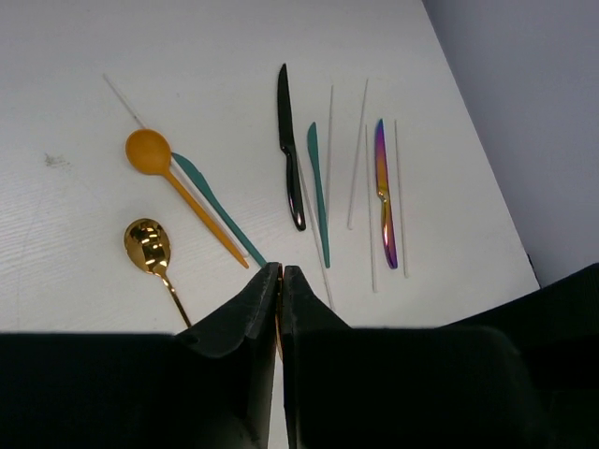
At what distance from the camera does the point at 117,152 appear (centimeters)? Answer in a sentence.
The distance from the camera to the point at 117,152 is 35.4 cm.
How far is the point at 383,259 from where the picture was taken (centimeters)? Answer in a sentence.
The camera sees the point at 383,259 at a depth of 48.4 cm.
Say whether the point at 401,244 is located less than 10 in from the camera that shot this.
Nope.
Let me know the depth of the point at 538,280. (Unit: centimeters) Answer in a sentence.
The camera is separated from the point at 538,280 by 68.1 cm.
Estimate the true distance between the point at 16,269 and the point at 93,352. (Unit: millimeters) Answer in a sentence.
The actual distance between the point at 16,269 and the point at 93,352 is close to 344 mm.
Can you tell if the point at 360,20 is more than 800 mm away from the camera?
Nope.
